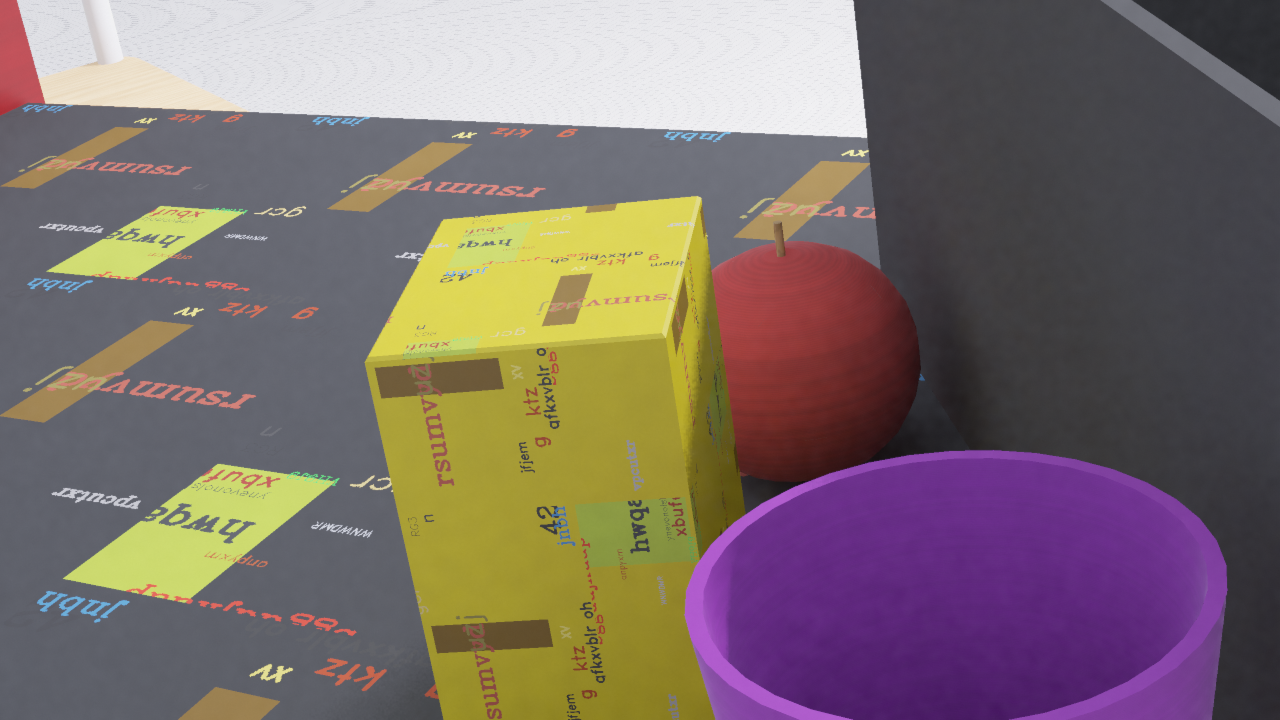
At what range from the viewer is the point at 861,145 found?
855mm

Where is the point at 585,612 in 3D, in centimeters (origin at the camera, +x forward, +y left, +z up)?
(44.2, 1.2, -5.4)

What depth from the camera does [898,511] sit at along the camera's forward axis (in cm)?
38.0

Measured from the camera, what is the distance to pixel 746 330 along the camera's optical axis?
568 mm

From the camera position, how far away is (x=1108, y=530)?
0.36 metres

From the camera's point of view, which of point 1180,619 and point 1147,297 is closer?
point 1180,619

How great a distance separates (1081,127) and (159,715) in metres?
0.28

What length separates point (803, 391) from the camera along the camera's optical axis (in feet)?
1.85

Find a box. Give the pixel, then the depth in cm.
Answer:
(560, 457), 42.6 cm

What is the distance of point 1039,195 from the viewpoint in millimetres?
482

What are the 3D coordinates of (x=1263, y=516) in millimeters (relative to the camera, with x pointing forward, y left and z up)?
(376, -113, -28)

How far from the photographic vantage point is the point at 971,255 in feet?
1.83

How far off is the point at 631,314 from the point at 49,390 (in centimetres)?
38.6

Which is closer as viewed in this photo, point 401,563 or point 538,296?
point 538,296

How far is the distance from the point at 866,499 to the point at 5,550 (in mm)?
352

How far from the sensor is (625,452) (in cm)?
42.3

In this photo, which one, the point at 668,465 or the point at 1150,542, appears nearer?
the point at 1150,542

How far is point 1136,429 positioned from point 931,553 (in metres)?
0.08
